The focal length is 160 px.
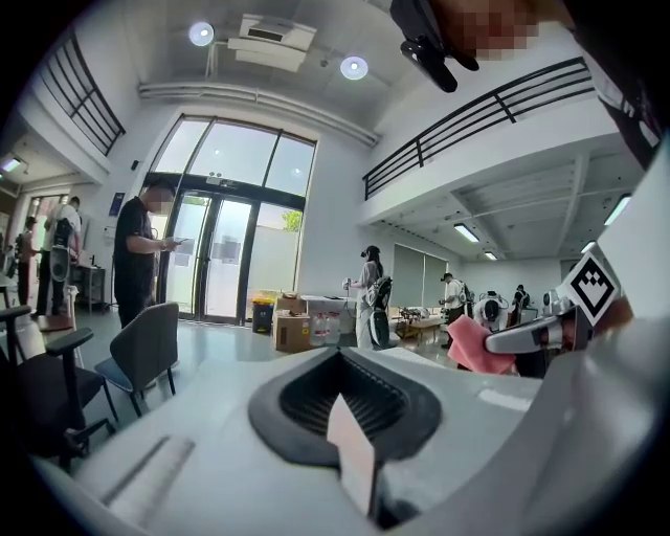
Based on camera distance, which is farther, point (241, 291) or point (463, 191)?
point (241, 291)

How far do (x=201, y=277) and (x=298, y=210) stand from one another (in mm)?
2228

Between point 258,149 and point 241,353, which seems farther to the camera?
point 258,149

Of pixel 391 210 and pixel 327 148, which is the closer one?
pixel 391 210

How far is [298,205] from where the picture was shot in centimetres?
304.9

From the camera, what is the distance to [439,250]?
472.5cm

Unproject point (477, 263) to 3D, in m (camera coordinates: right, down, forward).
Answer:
(5.095, -0.250, 4.614)

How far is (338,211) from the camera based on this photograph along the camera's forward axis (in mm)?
3189

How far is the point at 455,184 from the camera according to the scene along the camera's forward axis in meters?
1.595

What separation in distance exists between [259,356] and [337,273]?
1.999 m

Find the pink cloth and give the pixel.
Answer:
(473,343)

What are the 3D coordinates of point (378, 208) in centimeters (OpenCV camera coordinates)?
(76.6, -112.7, 275.1)

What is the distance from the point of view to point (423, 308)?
4.414 metres

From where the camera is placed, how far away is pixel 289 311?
2.292m

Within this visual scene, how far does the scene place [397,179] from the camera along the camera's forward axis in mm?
2642

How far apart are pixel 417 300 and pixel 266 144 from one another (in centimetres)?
553.4

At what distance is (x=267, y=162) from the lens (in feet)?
9.145

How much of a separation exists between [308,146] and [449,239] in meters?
4.444
